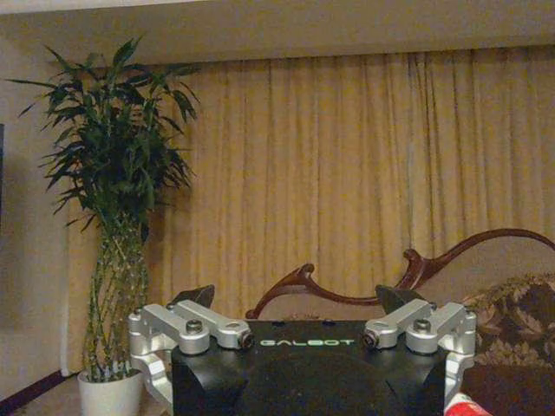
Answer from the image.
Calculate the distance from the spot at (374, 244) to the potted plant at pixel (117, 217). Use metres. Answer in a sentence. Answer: The distance separating the spot at (374, 244) and the potted plant at pixel (117, 217) is roughly 1.63 m.
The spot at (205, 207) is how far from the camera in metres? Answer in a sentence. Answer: The camera sees the spot at (205, 207) at a depth of 2.48 m.
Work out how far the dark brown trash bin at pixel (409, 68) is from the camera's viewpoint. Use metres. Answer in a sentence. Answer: I can't answer that: there isn't a dark brown trash bin in the photo.
